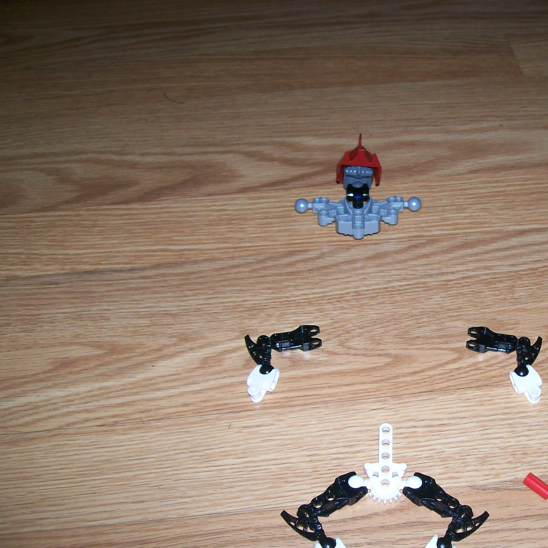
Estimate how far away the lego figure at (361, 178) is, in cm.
63.8
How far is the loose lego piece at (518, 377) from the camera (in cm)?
53.6
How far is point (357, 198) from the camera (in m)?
0.624
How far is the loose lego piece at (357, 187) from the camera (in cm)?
63.8
